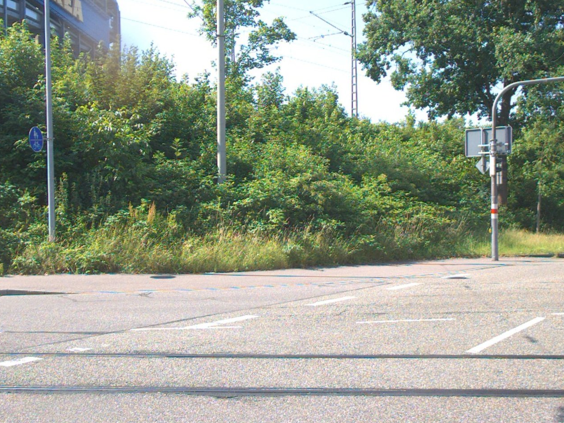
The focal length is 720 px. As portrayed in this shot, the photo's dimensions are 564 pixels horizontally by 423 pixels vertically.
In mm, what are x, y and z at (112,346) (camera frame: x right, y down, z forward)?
(-1954, 1483, 8279)

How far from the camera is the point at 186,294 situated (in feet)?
47.3

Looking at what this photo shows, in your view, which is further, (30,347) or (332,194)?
(332,194)

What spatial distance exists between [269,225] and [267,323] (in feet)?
32.5

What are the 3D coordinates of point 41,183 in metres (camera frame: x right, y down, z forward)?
(-6.88, -0.78, 20.41)

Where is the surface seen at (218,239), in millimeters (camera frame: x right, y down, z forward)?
(-1710, 732, 19389)

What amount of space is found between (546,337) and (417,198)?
64.4ft

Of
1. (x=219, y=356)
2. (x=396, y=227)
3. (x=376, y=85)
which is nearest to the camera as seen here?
(x=219, y=356)

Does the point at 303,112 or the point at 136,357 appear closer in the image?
the point at 136,357

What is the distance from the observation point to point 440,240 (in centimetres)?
2619

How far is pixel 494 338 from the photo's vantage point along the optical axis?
27.8ft

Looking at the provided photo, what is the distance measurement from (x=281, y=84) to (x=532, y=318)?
27292 mm

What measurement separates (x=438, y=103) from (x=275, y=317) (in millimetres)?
34100

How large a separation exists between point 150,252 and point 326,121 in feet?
58.7

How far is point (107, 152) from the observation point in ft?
66.7

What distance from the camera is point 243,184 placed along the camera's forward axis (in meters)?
22.4

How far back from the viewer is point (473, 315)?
34.5 ft

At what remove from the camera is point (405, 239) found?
24634mm

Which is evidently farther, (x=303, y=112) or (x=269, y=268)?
(x=303, y=112)

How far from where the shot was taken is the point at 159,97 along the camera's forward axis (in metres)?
24.4

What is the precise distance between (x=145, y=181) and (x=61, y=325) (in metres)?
11.0

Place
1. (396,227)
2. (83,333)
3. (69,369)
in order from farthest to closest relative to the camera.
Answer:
(396,227) > (83,333) > (69,369)

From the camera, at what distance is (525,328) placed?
9274mm
